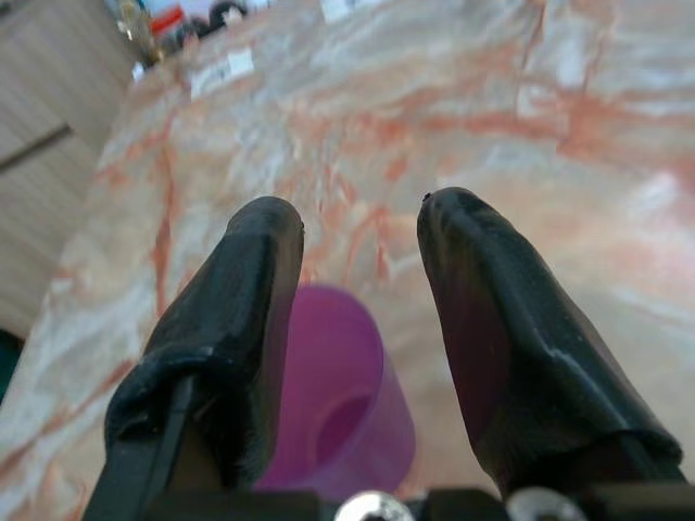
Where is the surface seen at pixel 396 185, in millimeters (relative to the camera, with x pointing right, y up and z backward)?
(39, 52, -325)

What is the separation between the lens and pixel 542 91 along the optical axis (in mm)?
328

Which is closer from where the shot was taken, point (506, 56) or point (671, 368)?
point (671, 368)

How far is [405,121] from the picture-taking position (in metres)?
0.376

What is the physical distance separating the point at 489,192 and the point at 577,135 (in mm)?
70

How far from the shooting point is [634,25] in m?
0.334

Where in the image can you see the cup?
(331,403)

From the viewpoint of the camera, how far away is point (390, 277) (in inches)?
10.66

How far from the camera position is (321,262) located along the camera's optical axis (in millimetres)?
304

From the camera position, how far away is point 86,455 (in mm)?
279

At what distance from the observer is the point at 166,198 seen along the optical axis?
461 mm

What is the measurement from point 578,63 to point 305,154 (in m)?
0.233

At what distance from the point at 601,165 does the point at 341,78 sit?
301mm

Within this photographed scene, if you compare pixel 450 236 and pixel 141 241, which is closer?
pixel 450 236

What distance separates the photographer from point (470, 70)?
38.7cm

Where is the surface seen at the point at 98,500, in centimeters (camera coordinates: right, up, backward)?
(-3.0, -3.0, -5.3)

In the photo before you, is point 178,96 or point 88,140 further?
point 88,140

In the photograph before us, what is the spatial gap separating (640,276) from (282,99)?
0.409 m
